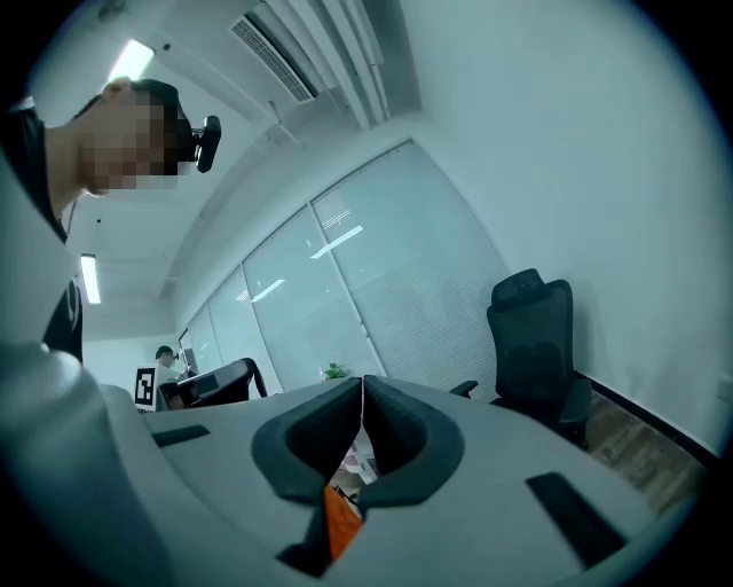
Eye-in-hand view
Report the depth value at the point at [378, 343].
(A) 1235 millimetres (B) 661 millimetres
A
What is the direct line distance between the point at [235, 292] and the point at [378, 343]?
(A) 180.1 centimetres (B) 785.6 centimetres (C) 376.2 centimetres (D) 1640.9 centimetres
A
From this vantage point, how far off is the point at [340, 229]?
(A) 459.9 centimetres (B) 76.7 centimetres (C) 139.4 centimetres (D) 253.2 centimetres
C
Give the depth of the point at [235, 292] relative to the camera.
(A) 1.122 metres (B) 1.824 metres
B
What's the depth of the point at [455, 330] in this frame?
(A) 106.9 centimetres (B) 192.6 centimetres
A
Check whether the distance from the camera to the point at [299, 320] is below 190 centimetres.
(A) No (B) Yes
B
